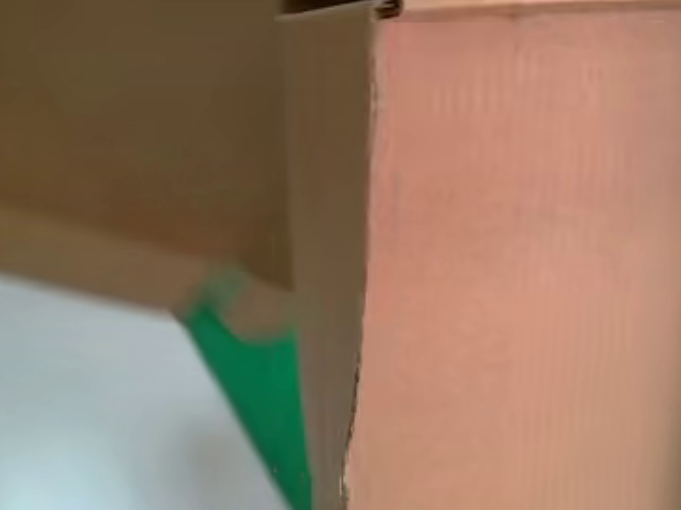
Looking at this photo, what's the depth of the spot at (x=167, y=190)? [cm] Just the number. 37.7
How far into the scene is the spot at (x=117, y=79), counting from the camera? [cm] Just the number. 33.5
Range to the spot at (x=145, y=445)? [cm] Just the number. 34.7
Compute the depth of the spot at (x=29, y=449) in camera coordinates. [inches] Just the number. 12.9
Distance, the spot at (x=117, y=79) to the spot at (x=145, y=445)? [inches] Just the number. 6.9
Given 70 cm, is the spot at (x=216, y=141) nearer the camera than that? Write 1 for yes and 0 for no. 1
